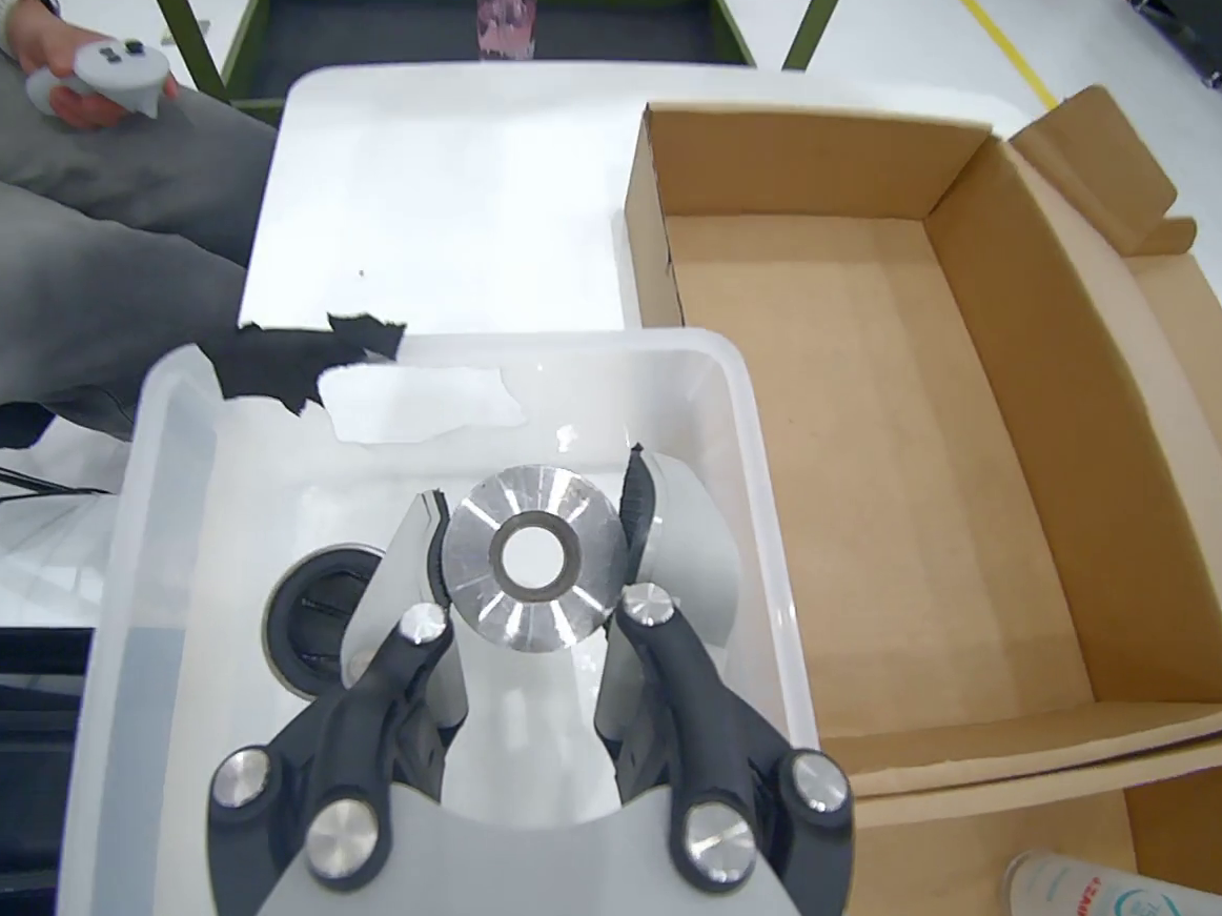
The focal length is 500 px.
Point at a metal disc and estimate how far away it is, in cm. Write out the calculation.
Location: (480, 565)
Edges: (512, 649), (557, 468)
Size in the image = √((557 − 512)² + (649 − 468)²) = 187 px
Physical size ≈ 4.2 cm
Distance from the camera = focal length × physical size / size in the image = 500 × 4.2 / 187 = 11.2 cm
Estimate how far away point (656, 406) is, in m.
0.203
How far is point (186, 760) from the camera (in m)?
0.204
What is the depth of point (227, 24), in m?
1.330
